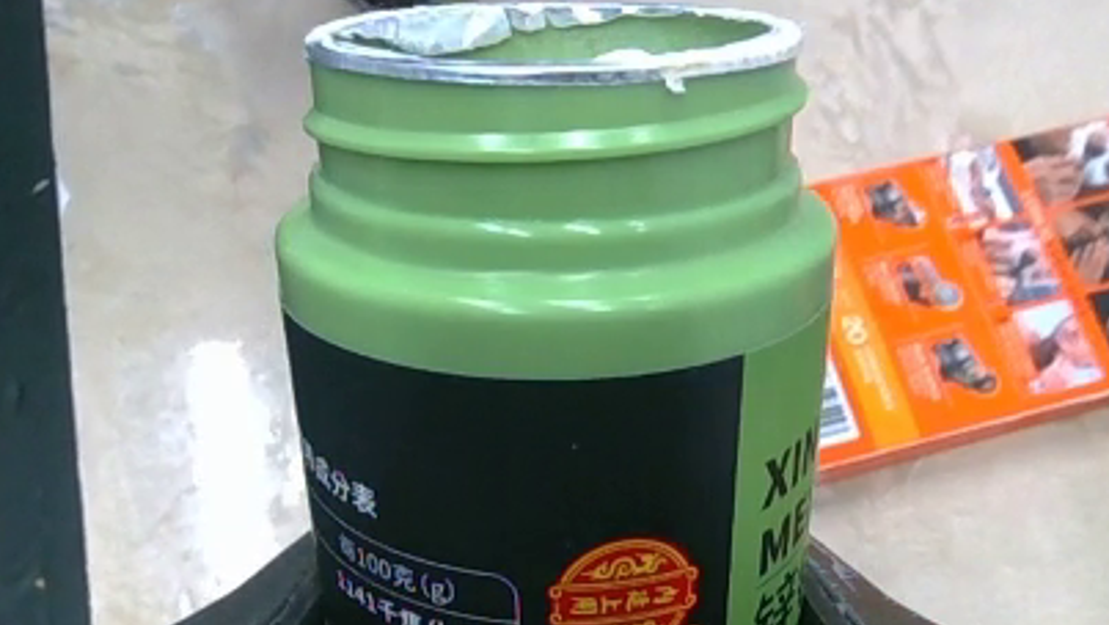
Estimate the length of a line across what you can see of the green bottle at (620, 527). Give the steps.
Actual size ≈ 4.4 cm
Edges: (315, 527), (807, 527)
Size in the image = 807 - 315 = 492 px
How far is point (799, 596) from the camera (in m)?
0.106
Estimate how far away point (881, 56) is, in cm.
42.9
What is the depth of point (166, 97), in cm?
41.2
